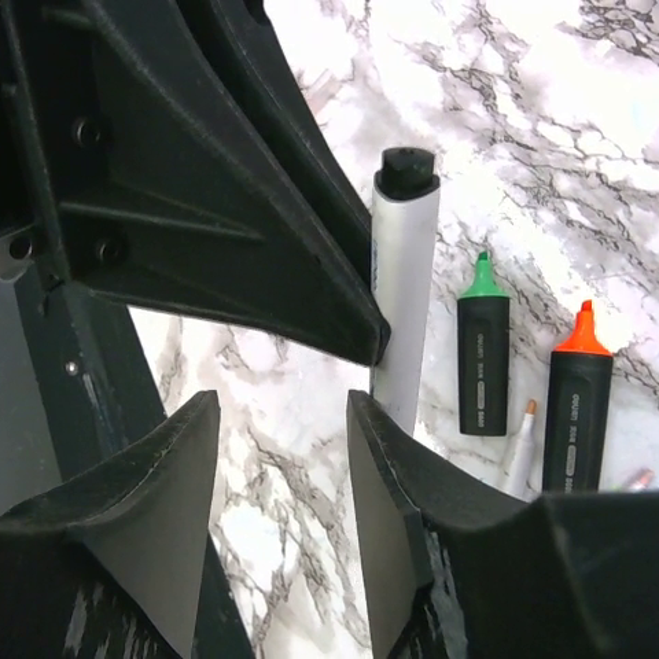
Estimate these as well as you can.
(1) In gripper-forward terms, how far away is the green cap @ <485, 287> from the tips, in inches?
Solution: 4.8 inches
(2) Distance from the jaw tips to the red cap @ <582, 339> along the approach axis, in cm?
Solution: 8.2 centimeters
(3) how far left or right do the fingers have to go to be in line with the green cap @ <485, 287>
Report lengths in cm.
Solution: 10.3 centimeters right
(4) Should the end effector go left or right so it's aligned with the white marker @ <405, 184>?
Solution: Right
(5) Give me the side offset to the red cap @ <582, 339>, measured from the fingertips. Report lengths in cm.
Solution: 14.1 centimeters right
